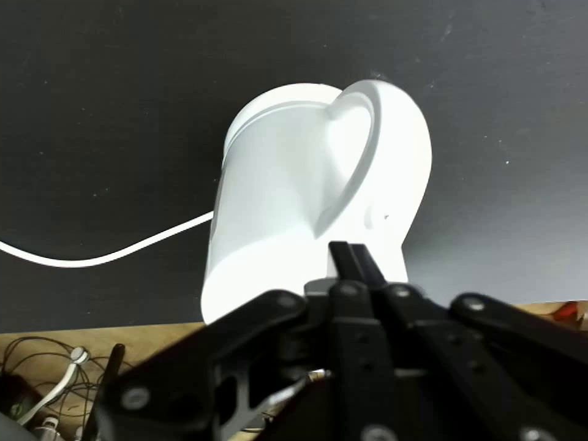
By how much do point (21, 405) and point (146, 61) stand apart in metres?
2.379

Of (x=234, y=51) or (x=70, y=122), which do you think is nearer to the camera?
(x=234, y=51)

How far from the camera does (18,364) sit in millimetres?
2087

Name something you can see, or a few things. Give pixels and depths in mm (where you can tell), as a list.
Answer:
- kettle (272, 178): 273 mm
- cord (64, 263)

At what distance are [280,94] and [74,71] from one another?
166mm

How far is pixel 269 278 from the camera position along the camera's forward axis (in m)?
0.242

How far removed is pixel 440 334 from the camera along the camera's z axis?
0.102m

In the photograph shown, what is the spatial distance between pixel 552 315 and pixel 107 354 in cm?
185.5

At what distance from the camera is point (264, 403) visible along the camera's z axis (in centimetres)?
11.5

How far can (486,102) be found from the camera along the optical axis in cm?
37.4

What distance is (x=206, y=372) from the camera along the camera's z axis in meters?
0.092

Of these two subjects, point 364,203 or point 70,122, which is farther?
point 70,122

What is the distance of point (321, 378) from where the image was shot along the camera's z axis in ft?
0.318

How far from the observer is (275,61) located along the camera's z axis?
0.350m

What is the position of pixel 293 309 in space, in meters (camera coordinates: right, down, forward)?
(0.000, 0.023, 0.117)

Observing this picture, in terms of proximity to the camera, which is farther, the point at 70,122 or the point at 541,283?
the point at 541,283

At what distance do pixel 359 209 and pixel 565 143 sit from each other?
270 millimetres

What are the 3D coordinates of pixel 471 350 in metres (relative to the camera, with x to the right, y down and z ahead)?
(0.037, 0.028, 0.097)
